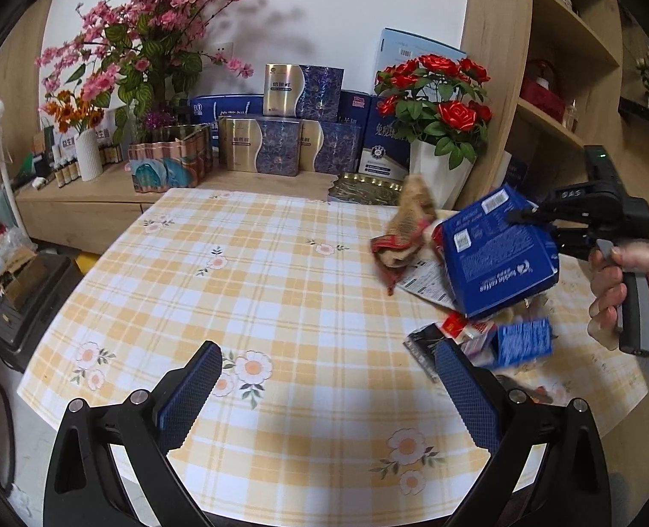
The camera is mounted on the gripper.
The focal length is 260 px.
Q: Find the distance between the brown wrapper at [407, 230] and the camera. No need to be exact.
A: Approx. 33 centimeters
Q: need distance the blue coffee box at [499, 254] to the small blue carton at [523, 342]
No need to be exact.
A: Approx. 11 centimeters
Q: need distance the checked table at [242, 281] to the brown wrapper at [407, 230]
No need to be exact.
A: Approx. 23 centimeters
